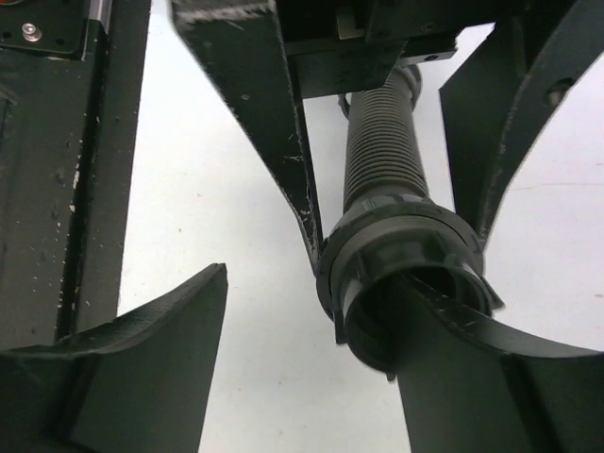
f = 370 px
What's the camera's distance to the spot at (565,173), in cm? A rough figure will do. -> 40 cm.
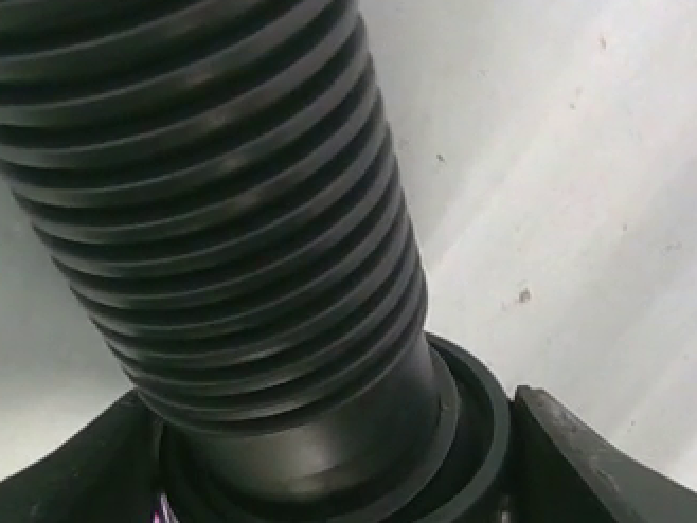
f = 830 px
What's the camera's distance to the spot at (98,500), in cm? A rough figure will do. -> 11 cm.
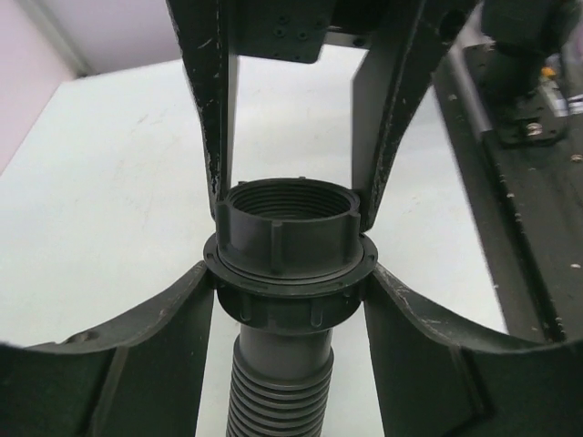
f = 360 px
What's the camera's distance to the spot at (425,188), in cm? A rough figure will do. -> 41 cm.
